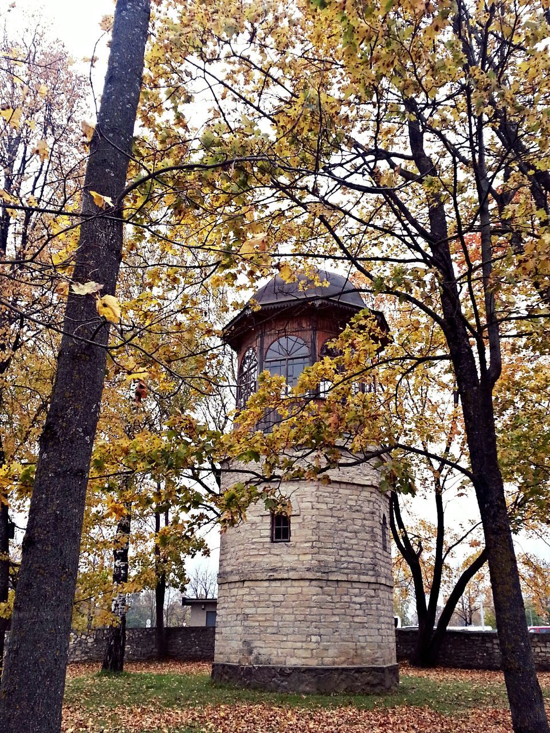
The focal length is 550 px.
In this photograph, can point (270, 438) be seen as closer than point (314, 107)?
No

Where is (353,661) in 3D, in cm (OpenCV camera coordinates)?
(167, 627, 1159)

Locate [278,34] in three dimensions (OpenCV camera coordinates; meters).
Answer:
(0.04, -3.42, 5.61)

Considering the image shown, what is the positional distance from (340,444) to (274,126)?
878 centimetres

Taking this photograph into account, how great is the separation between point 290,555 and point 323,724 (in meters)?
3.75

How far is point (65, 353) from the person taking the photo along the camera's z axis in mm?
3338

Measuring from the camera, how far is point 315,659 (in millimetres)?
11312

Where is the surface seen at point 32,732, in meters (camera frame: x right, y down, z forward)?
(-1.16, 1.75, 2.62)

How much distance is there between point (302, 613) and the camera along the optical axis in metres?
11.6

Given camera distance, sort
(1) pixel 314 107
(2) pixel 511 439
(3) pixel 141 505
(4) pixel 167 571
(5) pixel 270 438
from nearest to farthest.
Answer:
(1) pixel 314 107 < (3) pixel 141 505 < (5) pixel 270 438 < (2) pixel 511 439 < (4) pixel 167 571

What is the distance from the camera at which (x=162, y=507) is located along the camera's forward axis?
5.38 metres

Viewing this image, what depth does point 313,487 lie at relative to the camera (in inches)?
495

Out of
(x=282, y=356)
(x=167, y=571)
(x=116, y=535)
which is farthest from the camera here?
(x=167, y=571)

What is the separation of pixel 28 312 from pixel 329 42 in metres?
4.37

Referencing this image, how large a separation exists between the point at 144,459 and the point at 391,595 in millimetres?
10304

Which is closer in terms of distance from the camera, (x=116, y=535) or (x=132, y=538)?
(x=116, y=535)

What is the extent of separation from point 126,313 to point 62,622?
3094 millimetres

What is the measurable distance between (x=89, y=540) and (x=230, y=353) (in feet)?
15.7

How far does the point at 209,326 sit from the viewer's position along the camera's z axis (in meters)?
5.62

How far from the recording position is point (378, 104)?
16.1ft

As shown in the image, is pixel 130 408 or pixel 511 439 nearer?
pixel 511 439

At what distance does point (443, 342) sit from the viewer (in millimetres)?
9281

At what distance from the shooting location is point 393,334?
1359cm
